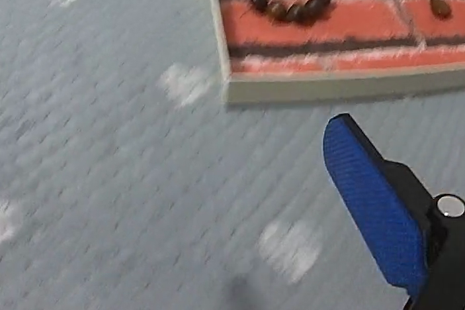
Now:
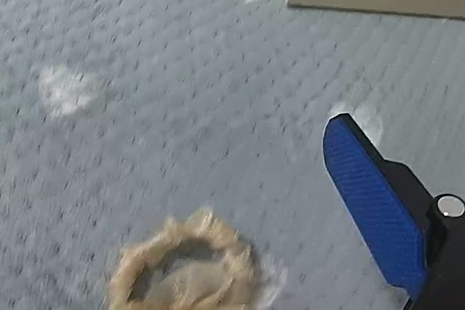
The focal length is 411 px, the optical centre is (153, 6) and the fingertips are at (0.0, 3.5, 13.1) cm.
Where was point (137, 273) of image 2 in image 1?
out of view
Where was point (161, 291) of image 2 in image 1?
out of view
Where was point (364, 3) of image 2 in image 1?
[313, 94]
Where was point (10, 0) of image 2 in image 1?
out of view
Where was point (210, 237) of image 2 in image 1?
out of view
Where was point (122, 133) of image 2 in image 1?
[46, 265]
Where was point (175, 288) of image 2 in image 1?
out of view
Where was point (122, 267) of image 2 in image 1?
out of view
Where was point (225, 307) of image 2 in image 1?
out of view
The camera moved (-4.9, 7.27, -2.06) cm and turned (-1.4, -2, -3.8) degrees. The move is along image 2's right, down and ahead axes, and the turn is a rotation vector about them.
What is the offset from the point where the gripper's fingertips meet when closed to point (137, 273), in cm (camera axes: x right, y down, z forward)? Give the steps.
In image 1: out of view, so can't triangulate
Estimated depth: about 16.1 cm
Right of the camera: about -0.8 cm
Down from the camera: about 12.4 cm
Offset = (right, down, depth) - fingertips = (-0.8, 12.4, 16.1) - (0.0, 3.5, 13.1) = (-0.8, 8.9, 3.0) cm
Is that point where the fingertips would close? no
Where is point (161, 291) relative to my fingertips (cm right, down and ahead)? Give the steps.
In image 1: out of view, so can't triangulate
Estimated depth: about 14.3 cm
Right of the camera: about 0.3 cm
Down from the camera: about 12.1 cm
Offset = (right, down, depth) - fingertips = (0.3, 12.1, 14.3) - (0.0, 3.5, 13.1) = (0.3, 8.6, 1.2) cm
Is that point where the fingertips would close? no
